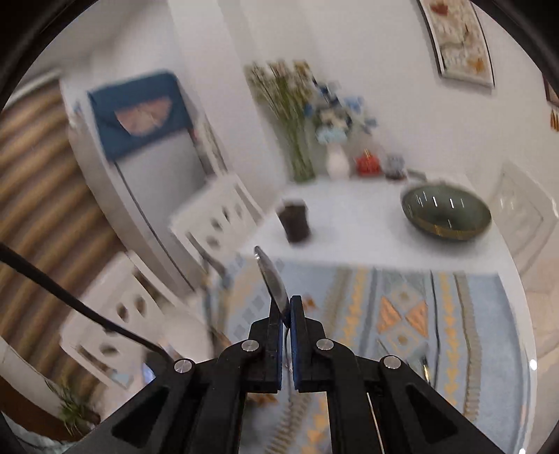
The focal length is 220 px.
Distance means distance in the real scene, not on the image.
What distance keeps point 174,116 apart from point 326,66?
0.774 metres

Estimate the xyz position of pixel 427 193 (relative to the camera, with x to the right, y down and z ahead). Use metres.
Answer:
(0.424, -0.155, 0.504)

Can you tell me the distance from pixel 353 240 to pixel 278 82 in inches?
24.07

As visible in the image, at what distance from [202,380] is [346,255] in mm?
477

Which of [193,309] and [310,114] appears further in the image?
[310,114]

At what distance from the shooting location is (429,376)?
225 millimetres

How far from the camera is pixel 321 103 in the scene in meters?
0.698

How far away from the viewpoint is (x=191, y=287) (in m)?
1.158

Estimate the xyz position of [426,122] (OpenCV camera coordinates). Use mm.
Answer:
(562, -481, 584)

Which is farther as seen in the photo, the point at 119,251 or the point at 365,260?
the point at 119,251

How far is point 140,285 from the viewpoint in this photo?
1.706 feet

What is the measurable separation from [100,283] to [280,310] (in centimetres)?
57.0

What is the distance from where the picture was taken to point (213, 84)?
635 mm

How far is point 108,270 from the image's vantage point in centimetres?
44.1

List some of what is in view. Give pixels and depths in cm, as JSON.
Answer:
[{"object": "blue-and-yellow patterned cloth", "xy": [402, 307], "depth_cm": 34.6}, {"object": "metal utensil", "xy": [271, 275], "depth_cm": 12.1}, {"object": "green-grey bowl", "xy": [446, 213], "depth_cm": 46.6}, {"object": "dark tumbler", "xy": [295, 222], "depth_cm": 53.4}]

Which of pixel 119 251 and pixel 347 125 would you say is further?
pixel 119 251

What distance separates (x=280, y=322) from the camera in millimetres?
101

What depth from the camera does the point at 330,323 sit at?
0.370m
